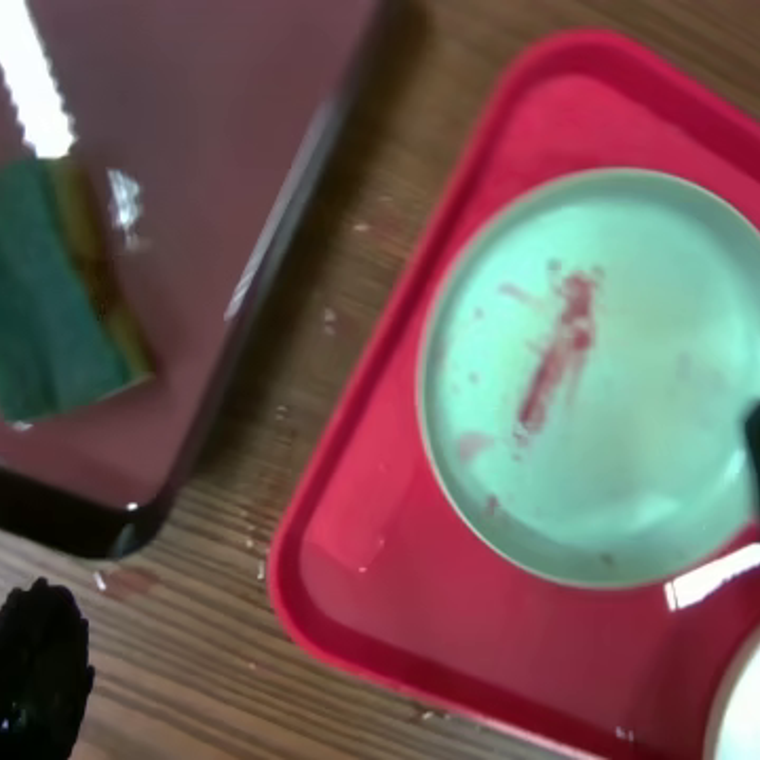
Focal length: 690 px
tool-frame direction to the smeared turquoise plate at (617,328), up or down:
down
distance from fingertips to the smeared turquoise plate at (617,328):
0.247 metres
